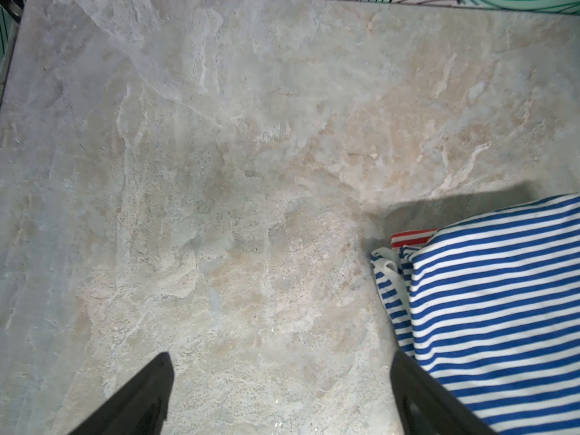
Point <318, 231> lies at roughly 25.1 centimeters from the camera.
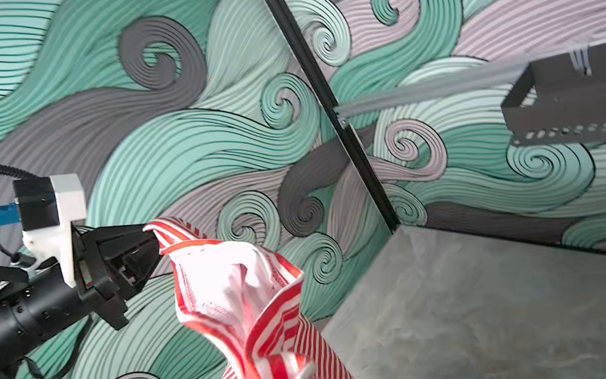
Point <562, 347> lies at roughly 56.2 centimeters from the camera.
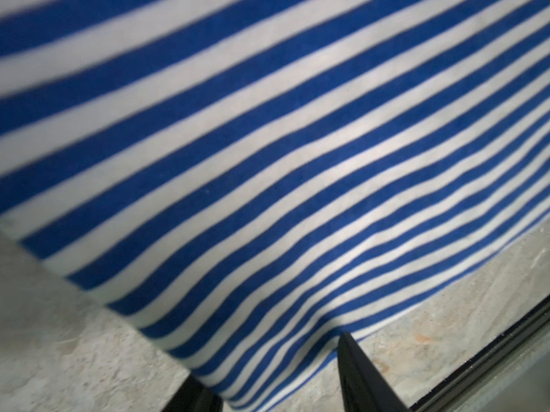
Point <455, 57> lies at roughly 6.6 centimeters from the camera.
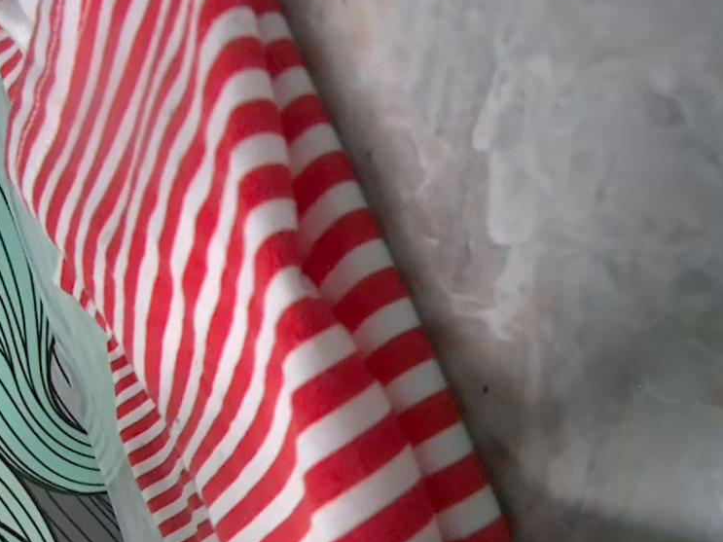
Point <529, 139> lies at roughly 7.2 centimeters from the camera.
